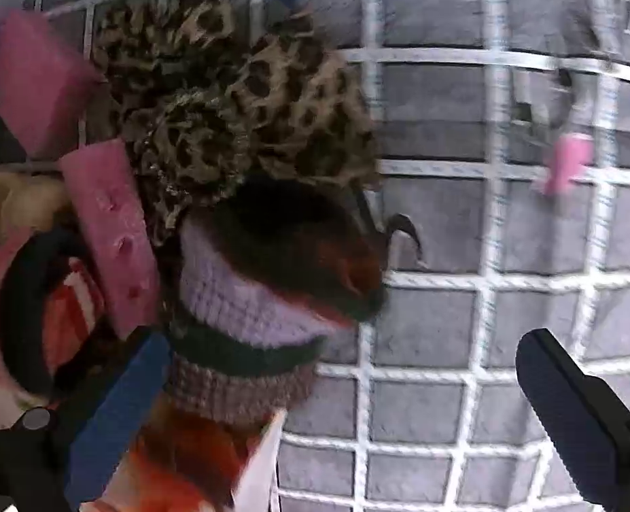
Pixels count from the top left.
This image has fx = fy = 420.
Point <295, 143> to point <495, 391>, how far? (Unit: m) Just the number.
=> 0.122
Let me know the depth of point <1, 67>. (Unit: m) Just the number.
=> 0.142
Tell me if point <257, 153> is beyond 0.3 m from the camera.
=> No
Measure the straight-line distance from point <257, 153> to point <586, 147>. (Unit: m) Just the number.
=> 0.111
Point <271, 172> and point <495, 391>: which of them is farther from the lens?
=> point <495, 391>
